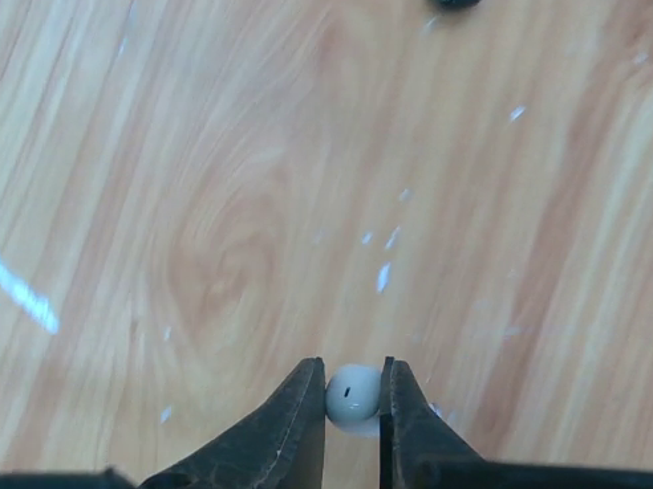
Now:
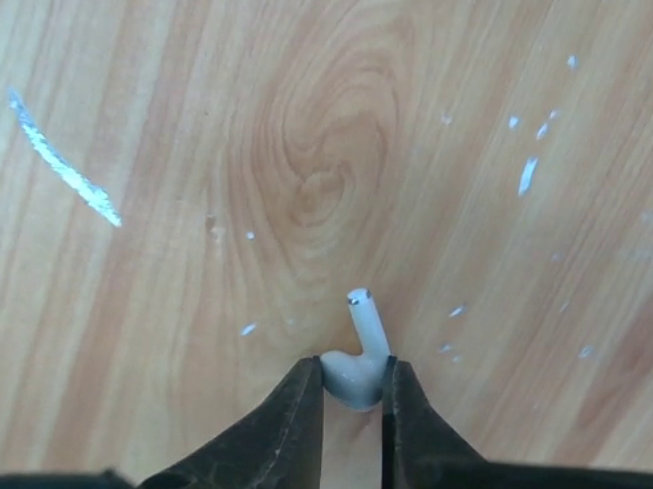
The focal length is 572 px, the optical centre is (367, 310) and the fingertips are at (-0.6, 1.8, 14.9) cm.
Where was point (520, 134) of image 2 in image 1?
[373, 246]
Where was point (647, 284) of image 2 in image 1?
[490, 355]
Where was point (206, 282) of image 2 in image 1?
[129, 376]
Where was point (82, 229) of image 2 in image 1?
[24, 337]
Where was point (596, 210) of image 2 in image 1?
[440, 300]
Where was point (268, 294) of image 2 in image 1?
[183, 383]
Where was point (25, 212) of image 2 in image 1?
out of view
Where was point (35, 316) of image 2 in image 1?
out of view
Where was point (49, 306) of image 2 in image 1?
out of view
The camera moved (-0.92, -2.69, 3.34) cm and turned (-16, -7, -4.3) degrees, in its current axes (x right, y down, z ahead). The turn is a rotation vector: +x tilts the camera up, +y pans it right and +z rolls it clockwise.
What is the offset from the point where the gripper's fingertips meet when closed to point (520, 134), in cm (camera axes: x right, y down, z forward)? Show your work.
Match in image 1: (373, 246)
Lens distortion: small
Corrected for the turn = (373, 246) rotated by (16, 7, 4.3) degrees = (458, 76)
Parallax in x = 458 - 520 = -62 px
Pixels from centre = 458 - 367 = 91 px
Depth = (focal length * move right - pixels from centre * move ahead) / parallax = (572 * (-0.92) - 91 * 3.34) / (-62) = (-526.24 - 303.94) / (-62) = -830.18 / (-62) = 13.4 cm
Right of the camera = (x - centre x) * depth / focal length = (520 - 367) * 13.4 / 572 = 3.6 cm
Down from the camera = (y - centre y) * depth / focal length = (134 - 310) * 13.4 / 572 = -4.1 cm
From the fingertips = (right, down, depth) - fingertips = (3.6, -4.1, 13.4) - (-0.6, 1.8, 14.9) = (4.2, -5.9, -1.5) cm
Between the fingers? no
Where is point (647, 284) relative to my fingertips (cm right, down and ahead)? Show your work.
Match in image 1: (490, 355)
Lens distortion: small
Corrected for the turn = (490, 355) rotated by (16, 7, 4.3) degrees = (571, 205)
Parallax in y = 205 - 284 = -79 px
Pixels from centre = 205 - 310 = -105 px
Depth = (focal length * move down - pixels from centre * move ahead) / parallax = (572 * (-2.69) - (-105) * 3.34) / (-79) = (-1538.68 - (-350.7)) / (-79) = -1187.98 / (-79) = 15.0 cm
Right of the camera = (x - centre x) * depth / focal length = (647 - 367) * 15.0 / 572 = 7.3 cm
Down from the camera = (y - centre y) * depth / focal length = (284 - 310) * 15.0 / 572 = -0.7 cm
From the fingertips = (right, down, depth) - fingertips = (7.3, -0.7, 15.0) - (-0.6, 1.8, 14.9) = (7.9, -2.5, 0.1) cm
Between the fingers? no
